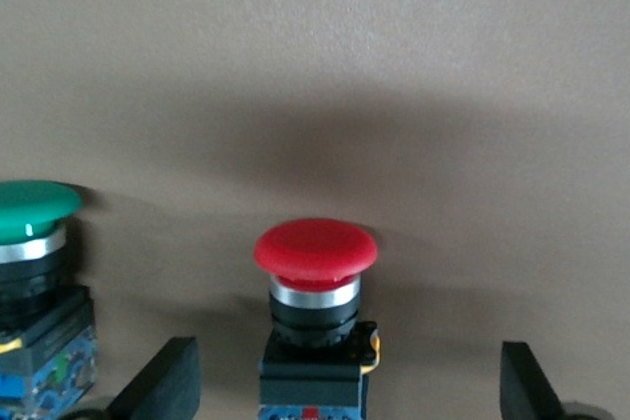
Counting everything to the gripper's left as seen by the camera, is the green button at 12,291 one of the things counted?
Yes
For a person facing the camera, which one is on their left, the red button at 312,344 or the green button at 12,291?
The red button
